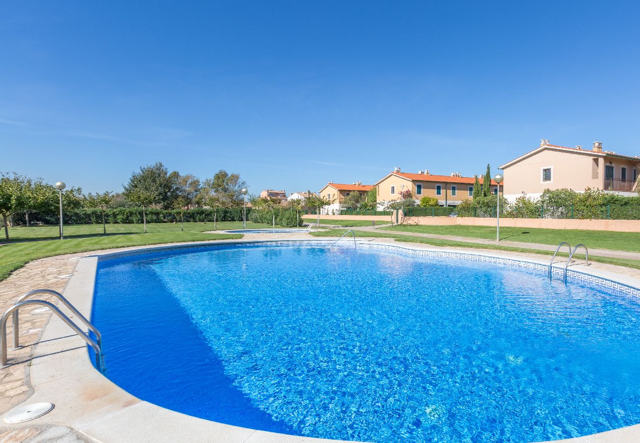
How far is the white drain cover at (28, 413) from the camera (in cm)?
261.1
